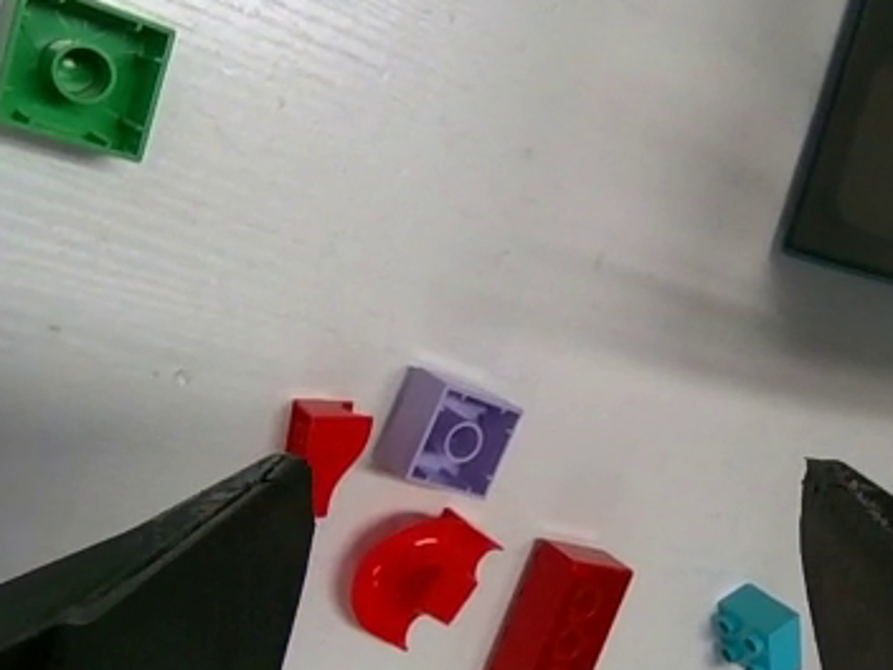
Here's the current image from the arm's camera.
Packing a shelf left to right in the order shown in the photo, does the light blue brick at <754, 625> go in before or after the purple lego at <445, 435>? after
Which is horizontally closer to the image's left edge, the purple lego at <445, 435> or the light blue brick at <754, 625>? the purple lego
